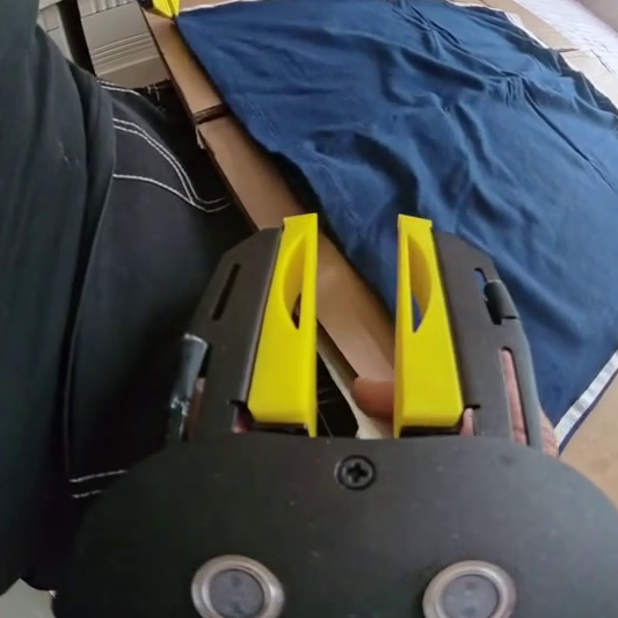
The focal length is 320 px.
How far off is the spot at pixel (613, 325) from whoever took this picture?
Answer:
around 19.7 centimeters
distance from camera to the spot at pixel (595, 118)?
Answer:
around 30.4 centimeters
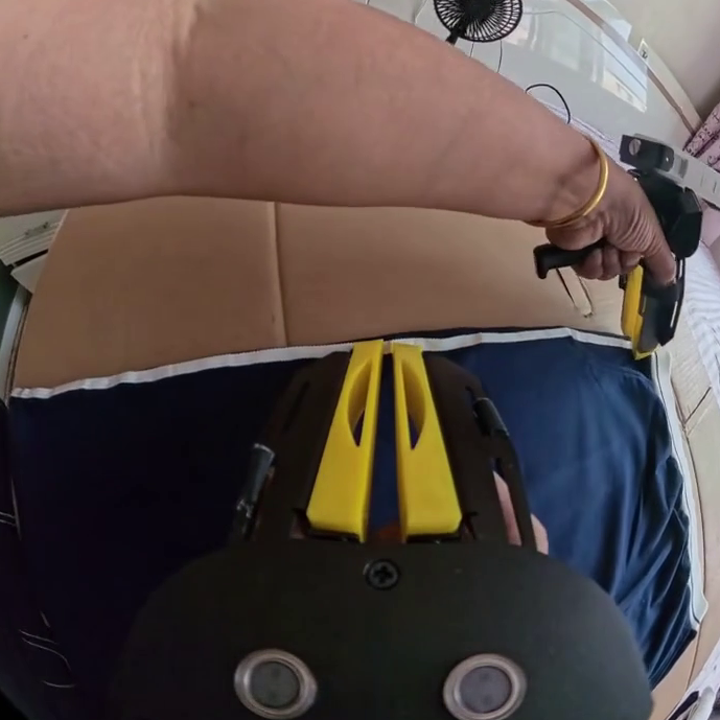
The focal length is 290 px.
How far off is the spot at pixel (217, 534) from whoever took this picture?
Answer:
around 14.4 centimeters
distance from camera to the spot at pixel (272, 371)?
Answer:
around 18.8 centimeters
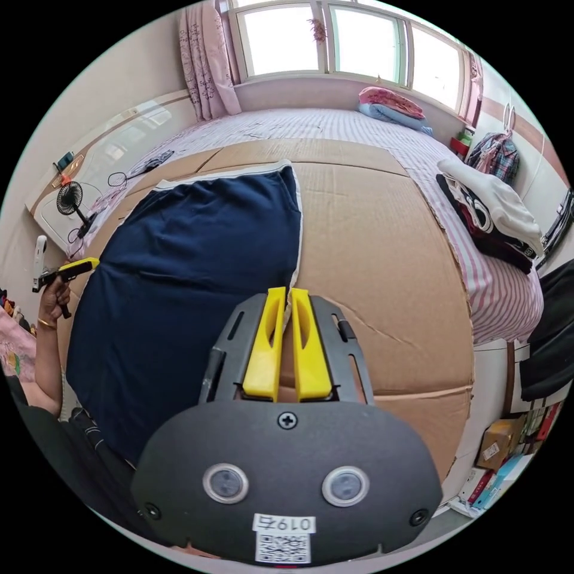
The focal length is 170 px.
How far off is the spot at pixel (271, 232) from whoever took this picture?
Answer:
around 24.3 centimeters
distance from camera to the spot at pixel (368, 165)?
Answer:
around 35.4 centimeters
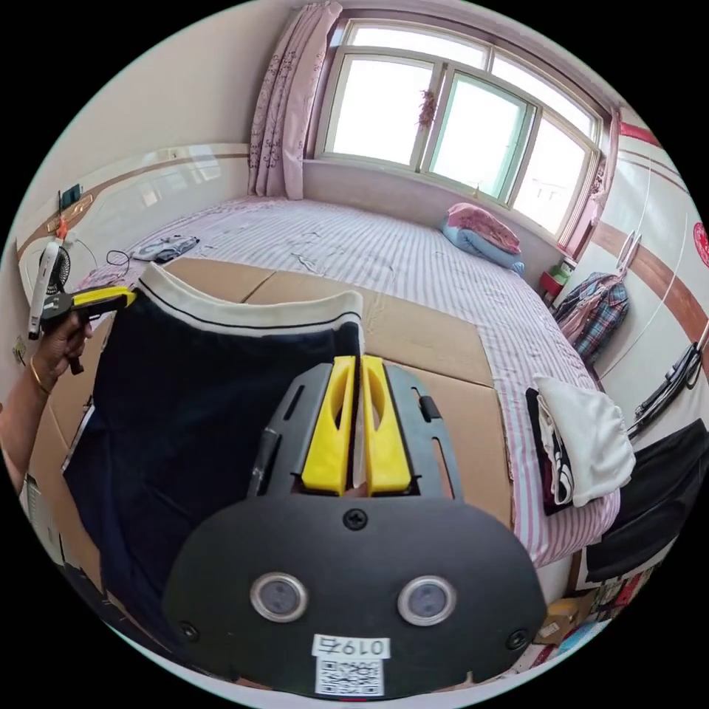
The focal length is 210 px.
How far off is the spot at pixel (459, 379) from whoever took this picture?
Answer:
around 43.0 centimeters
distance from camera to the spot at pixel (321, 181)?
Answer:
around 143.9 centimeters
